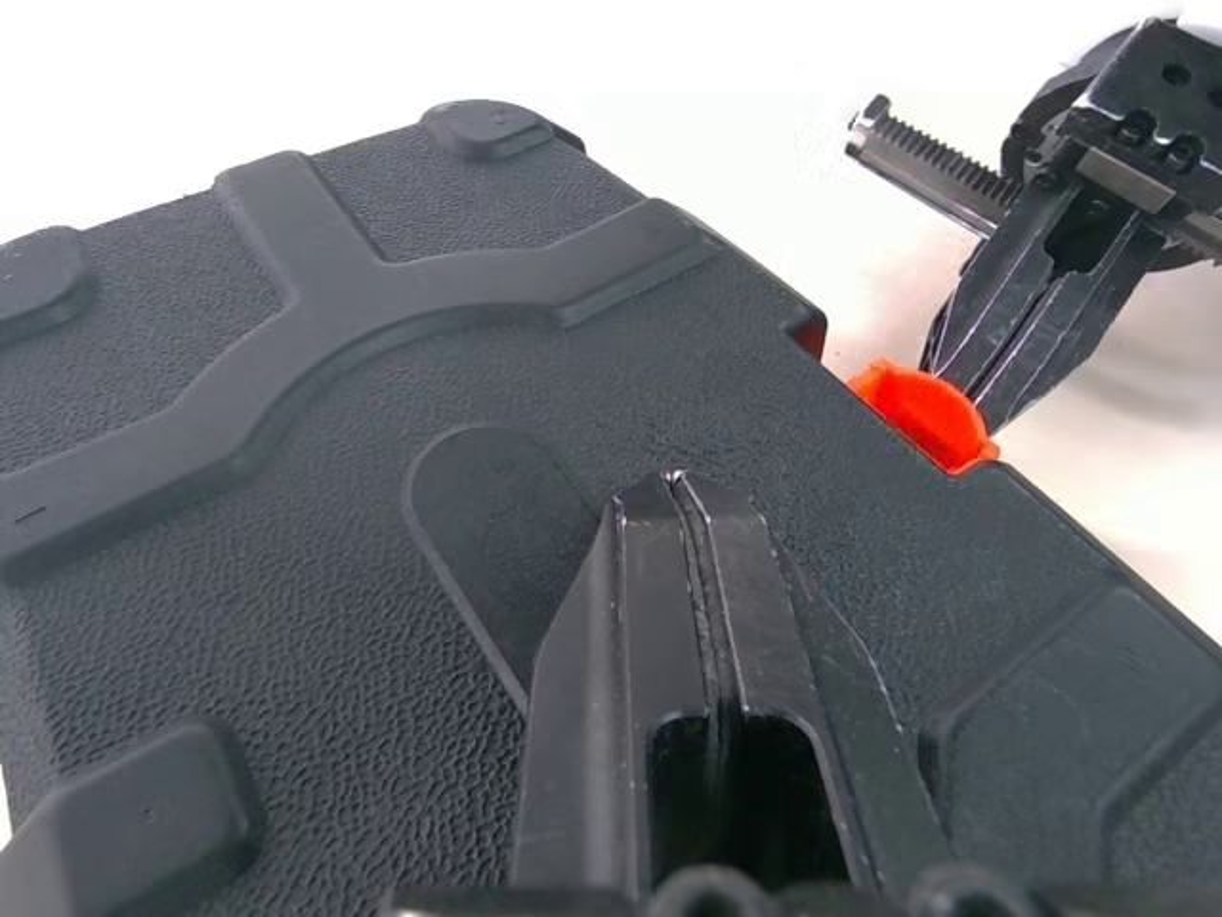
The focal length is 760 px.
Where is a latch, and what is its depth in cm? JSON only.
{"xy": [923, 413], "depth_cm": 13.5}
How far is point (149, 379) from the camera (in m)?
0.123
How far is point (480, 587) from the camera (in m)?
0.098
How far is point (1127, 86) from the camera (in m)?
0.159
